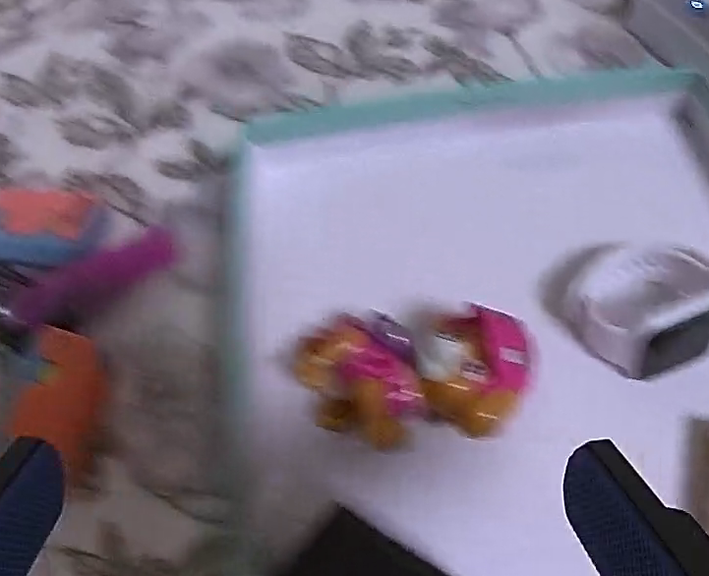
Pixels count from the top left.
Based on this photo, what's the distance between the point at (303, 246) and the point at (611, 175) in m? No need to be exact. Number only.
Answer: 0.15
Which one is more in the foreground, the point at (651, 572) or the point at (303, 246)?
Answer: point at (651, 572)
In this image, which is closer: the point at (390, 233) or the point at (647, 55)?
Answer: point at (390, 233)
Need depth of the point at (1, 406) from the camera. (in m) No need to be exact. Number only.
Answer: 0.24
